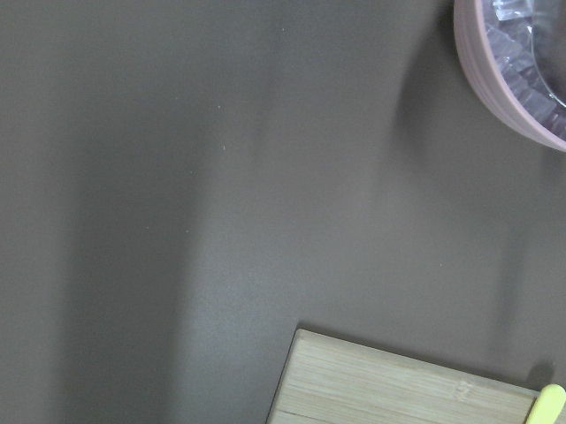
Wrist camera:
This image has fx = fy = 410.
camera to point (415, 389) distance pls
Give it in inches. No need to be exact. Just the number.
Answer:
13
Point (52, 181) — depth, in inches? No need to be exact. Just the number.
Answer:
12
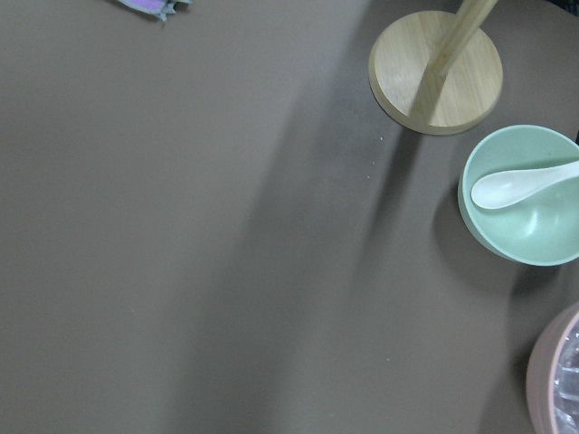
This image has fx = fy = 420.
camera to point (94, 321) distance pls
Give it in inches. No need to be exact. Just the number.
Answer:
16
Point (450, 160) — depth, in inches? No need to be exact. Just the number.
Answer:
18
